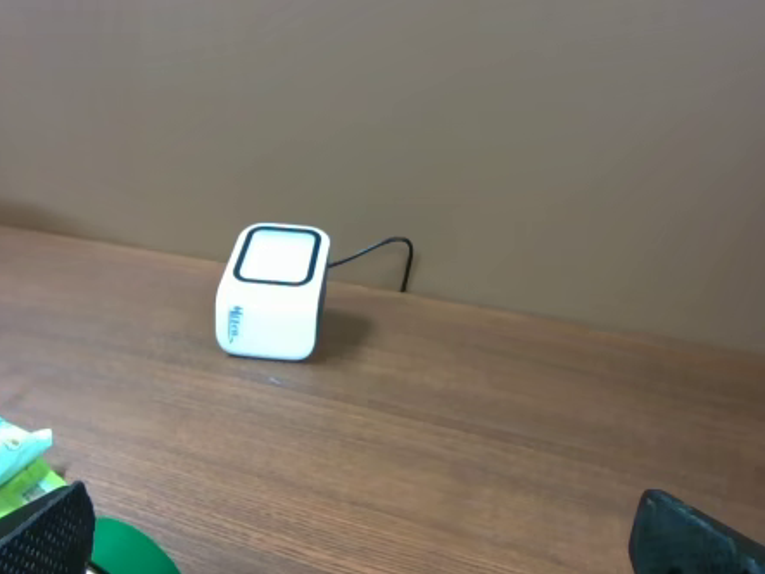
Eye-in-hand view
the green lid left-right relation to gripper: left
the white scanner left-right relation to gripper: left
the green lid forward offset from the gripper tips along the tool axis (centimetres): 9
